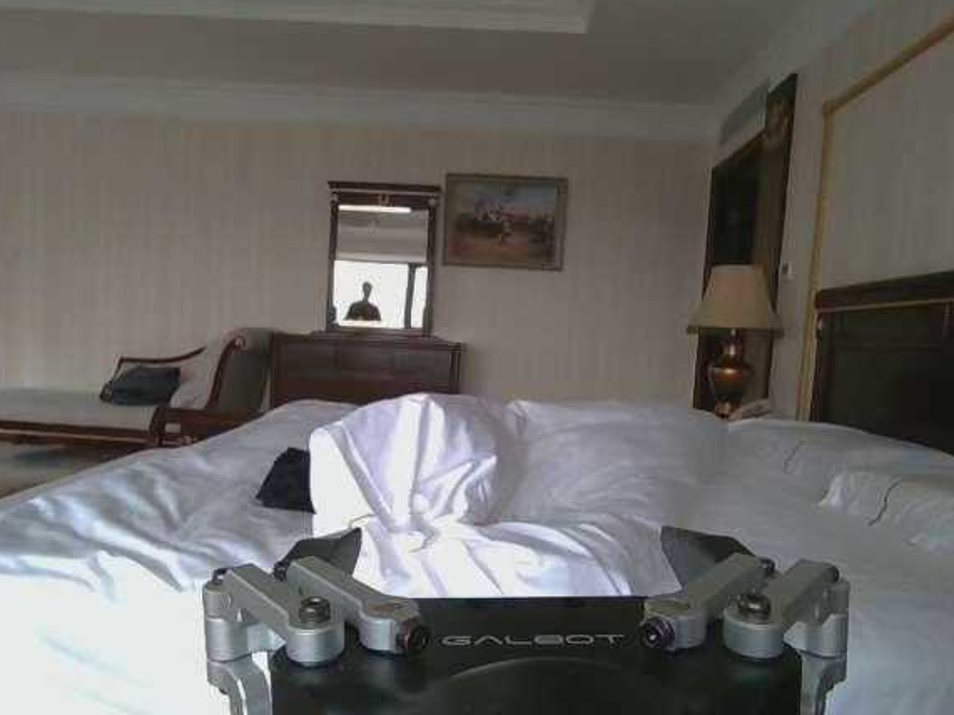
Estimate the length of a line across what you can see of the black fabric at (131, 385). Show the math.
True span ≈ 42.9 cm
Edges: (106, 385), (177, 385)
Apparent span = 177 - 106 = 71 px
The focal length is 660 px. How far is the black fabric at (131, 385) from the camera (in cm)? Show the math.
Distance = focal length × true span / apparent span = 660 × 42.9 / 71 = 398.8 cm
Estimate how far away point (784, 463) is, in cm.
202.1
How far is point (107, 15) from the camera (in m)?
3.427
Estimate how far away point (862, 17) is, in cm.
257.0
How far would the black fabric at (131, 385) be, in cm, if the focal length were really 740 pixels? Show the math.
Distance = focal length × true span / apparent span = 740 × 42.9 / 71 = 447.1 cm
